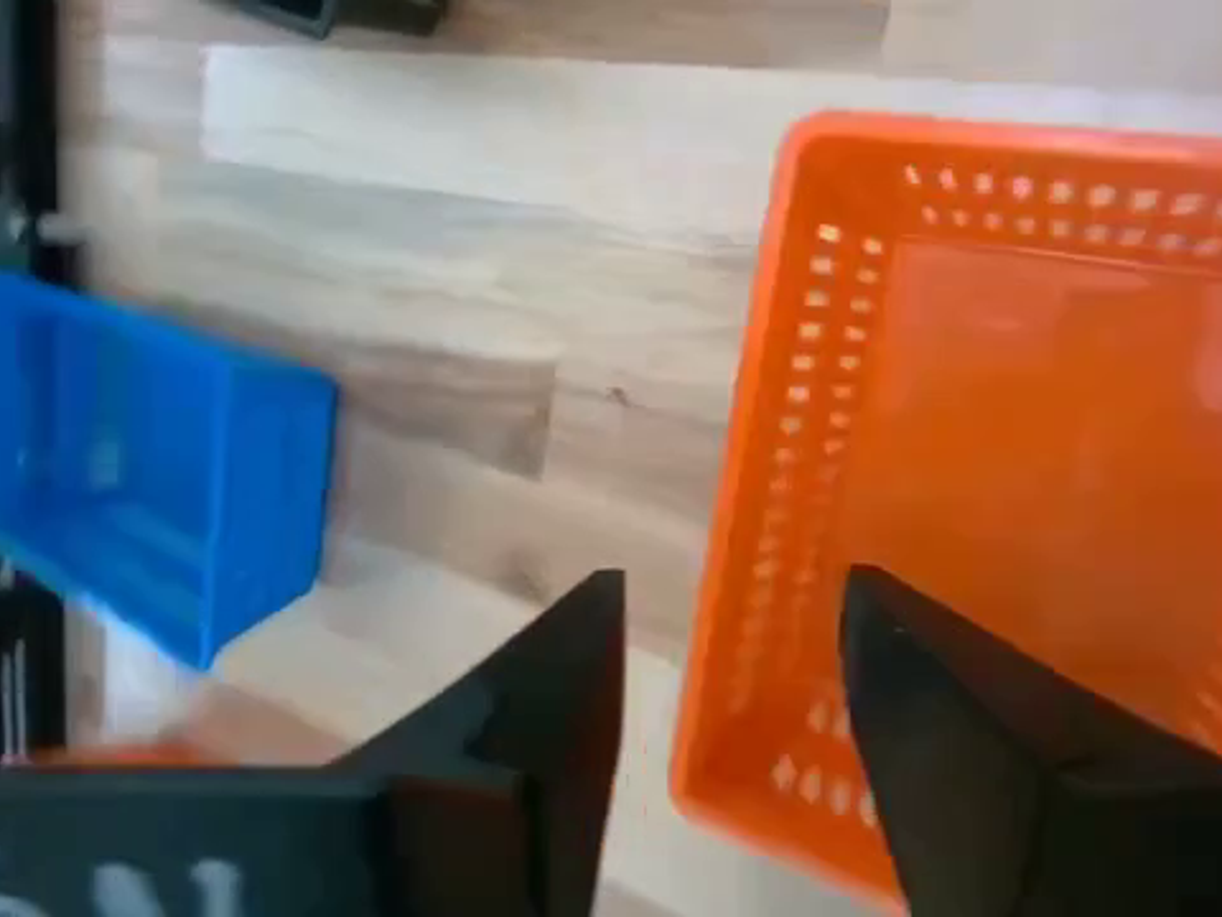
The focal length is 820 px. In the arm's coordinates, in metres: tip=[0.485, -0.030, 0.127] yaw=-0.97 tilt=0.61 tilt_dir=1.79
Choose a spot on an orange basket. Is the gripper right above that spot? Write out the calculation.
Orange basket: at (1095, 411)
Where the gripper would land: (953, 478)
Gap right in the picture ≈ 0.032 m
Gap up in the picture ≈ 0.018 m
Picture right, in the arm's axes = (cos(yaw), sin(yaw)) = (cos(-0.97), sin(-0.97)) = (0.565, -0.825)
Picture up, in the arm's axes = (-sin(yaw), cos(yaw)) = (0.825, 0.565)
Move = gap right × picture right + gap up × picture up = 0.032 × (0.565, -0.825) + 0.018 × (0.825, 0.565) = (0.033, -0.016) m
Goal = tip + move = (0.485, -0.030) + (0.033, -0.016) = (0.518, -0.046) m
Length of the move = √(0.033² + (-0.016)²) = 0.037 m
Lined up (within 0.02 m)? 0.037 ≥ 0.02, so no
